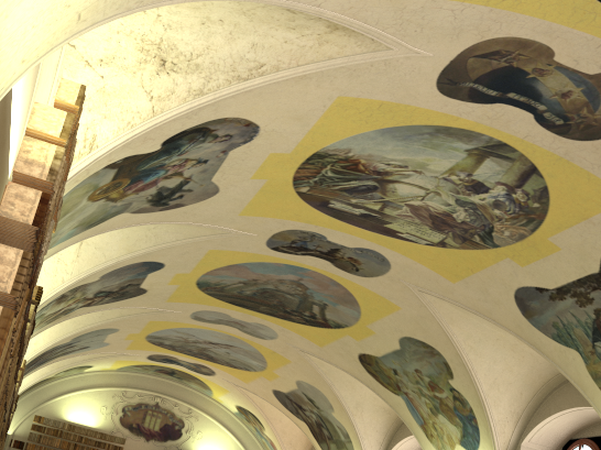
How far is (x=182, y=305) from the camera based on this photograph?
24794 millimetres

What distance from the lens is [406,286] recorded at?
63.2ft

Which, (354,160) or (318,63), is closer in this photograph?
(318,63)

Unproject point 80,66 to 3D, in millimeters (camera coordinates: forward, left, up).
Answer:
(11160, 2503, 1802)

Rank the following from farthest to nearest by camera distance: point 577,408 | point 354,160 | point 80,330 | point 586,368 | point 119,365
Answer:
point 119,365
point 80,330
point 577,408
point 586,368
point 354,160

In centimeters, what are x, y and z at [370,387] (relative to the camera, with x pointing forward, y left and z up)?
(2530, -182, -425)

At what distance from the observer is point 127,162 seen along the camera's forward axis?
1264 centimetres

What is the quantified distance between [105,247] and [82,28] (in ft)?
36.9

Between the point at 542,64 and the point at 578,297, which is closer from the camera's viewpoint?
the point at 542,64

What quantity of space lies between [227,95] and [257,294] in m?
11.7

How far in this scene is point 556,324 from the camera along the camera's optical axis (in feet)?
55.7

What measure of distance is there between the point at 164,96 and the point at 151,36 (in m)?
0.84

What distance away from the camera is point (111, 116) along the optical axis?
37.9 ft

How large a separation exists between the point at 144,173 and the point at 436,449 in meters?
13.1

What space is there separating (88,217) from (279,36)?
194 inches

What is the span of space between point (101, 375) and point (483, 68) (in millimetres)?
27604

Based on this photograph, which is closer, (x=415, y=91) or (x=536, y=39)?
(x=536, y=39)

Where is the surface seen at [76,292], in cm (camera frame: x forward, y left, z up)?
(2012, 466, -140)

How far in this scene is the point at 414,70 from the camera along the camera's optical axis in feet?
38.3

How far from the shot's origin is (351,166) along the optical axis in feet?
48.4

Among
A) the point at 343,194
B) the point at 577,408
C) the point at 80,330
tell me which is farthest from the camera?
the point at 80,330

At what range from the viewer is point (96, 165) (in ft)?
39.3

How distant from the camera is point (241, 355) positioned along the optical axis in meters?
29.6
